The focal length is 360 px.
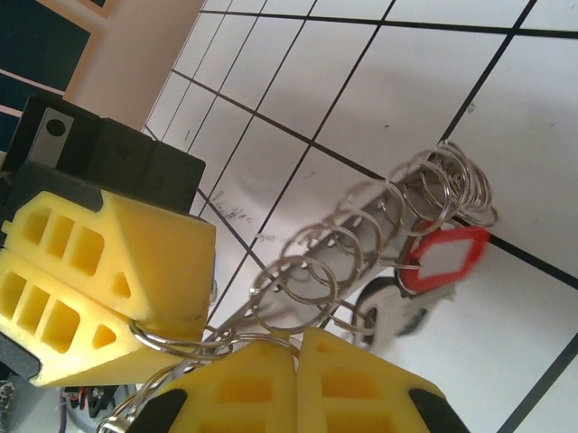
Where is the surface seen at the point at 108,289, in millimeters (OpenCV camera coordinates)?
(-42, 16, 82)

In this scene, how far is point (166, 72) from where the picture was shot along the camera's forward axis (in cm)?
58.7

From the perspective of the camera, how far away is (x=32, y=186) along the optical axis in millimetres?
102

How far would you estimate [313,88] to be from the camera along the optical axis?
29.4cm

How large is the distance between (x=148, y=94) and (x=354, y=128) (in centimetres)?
50.0

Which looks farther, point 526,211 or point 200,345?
point 526,211

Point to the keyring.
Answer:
(361, 226)

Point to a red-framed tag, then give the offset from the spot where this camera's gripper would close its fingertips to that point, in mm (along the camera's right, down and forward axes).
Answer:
(444, 258), offset (64, -18, 57)

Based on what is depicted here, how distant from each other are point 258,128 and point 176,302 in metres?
0.276

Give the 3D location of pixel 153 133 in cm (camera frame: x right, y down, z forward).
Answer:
(-21.0, -13.5, 54.9)

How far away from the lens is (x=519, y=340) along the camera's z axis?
14.8 cm

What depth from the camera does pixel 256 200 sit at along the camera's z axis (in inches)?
12.05

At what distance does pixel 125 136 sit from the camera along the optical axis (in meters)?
0.142

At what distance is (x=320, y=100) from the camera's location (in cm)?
28.4

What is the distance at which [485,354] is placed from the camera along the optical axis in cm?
15.5

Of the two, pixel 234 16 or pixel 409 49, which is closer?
pixel 409 49

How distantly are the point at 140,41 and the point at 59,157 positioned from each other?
22.40 inches

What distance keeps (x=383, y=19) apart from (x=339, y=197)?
0.138m

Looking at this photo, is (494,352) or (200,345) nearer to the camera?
(200,345)
